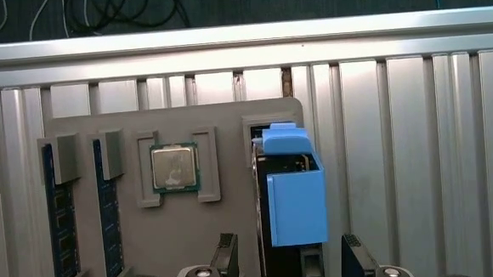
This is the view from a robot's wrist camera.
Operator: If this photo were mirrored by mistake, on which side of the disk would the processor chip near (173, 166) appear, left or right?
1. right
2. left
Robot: 1.
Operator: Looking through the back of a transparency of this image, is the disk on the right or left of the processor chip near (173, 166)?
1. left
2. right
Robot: 1.
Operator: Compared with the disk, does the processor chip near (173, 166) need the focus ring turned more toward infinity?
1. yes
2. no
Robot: 1.
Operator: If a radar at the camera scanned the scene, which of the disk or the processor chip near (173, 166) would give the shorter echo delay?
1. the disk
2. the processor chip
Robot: 1.
